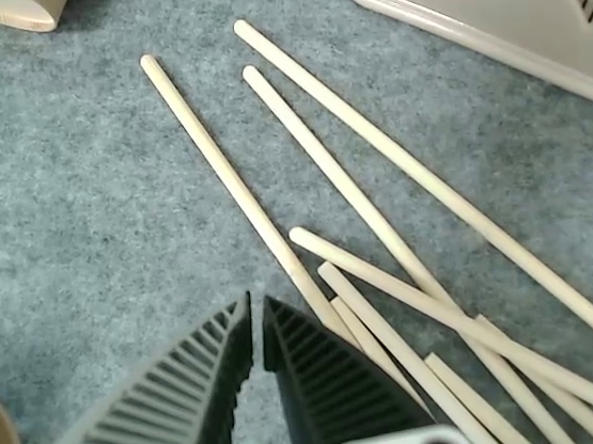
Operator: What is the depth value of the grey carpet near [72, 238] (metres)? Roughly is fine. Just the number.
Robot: 0.17
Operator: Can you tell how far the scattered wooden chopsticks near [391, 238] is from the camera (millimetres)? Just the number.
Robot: 161
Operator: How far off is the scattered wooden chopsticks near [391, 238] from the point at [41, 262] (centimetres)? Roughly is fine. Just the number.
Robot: 12
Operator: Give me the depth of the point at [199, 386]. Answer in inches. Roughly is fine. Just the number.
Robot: 4
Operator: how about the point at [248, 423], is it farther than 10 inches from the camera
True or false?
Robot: False
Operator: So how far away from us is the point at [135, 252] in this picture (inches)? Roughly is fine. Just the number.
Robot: 7
